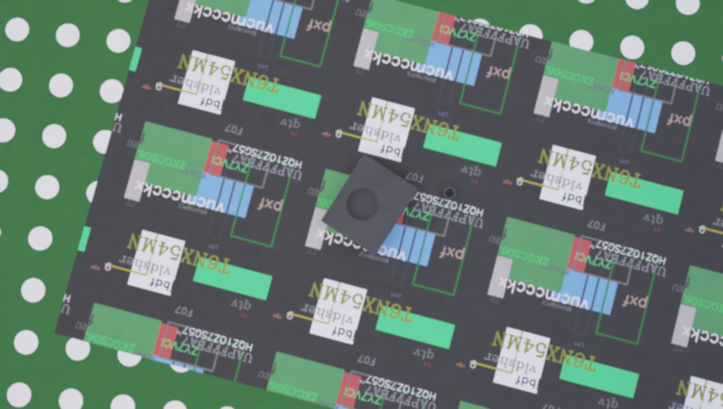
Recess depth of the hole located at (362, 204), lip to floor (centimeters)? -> ~0.5 cm.
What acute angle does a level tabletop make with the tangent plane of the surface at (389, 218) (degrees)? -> ~0 degrees.
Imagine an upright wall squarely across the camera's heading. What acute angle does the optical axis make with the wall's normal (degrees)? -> ~88 degrees.
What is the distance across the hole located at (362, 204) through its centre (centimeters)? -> ~2.5 cm.
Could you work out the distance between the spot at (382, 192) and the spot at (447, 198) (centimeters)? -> ~5.2 cm.
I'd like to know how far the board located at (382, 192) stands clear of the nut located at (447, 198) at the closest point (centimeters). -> ~2.0 cm.
